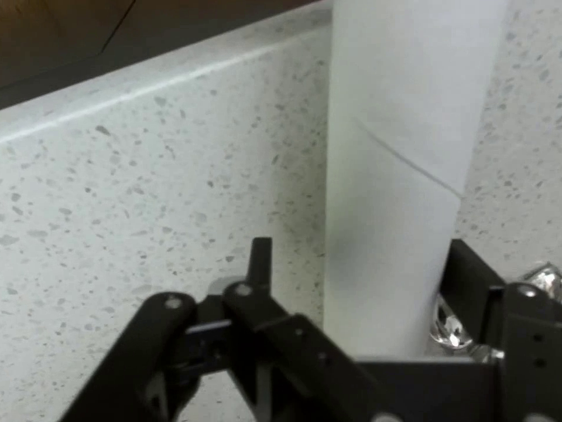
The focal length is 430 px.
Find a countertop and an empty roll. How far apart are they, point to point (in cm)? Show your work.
Countertop: at (103, 246), depth: about 17.4 cm
Empty roll: at (390, 223), depth: about 14.1 cm
Gap in the image plane: about 10.8 cm
Depth gap = 17.4 - 14.1 = 3.3 cm
Total distance = sqrt(gap in the image plane^2 + depth gap^2) = sqrt(10.8^2 + 3.3^2) = 11.3 cm
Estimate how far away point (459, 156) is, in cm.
13.5
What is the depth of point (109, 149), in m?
0.151
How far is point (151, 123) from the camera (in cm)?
14.8
